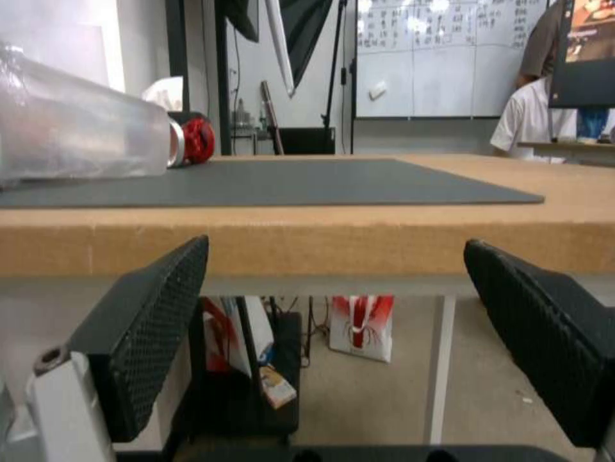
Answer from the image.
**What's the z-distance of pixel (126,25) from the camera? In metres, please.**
0.779 metres

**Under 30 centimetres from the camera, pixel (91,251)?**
Yes

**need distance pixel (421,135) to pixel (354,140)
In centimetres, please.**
61.9 centimetres

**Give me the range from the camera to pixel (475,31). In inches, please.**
94.8 inches

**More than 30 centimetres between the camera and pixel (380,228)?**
No

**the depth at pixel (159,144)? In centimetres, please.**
32.8 centimetres

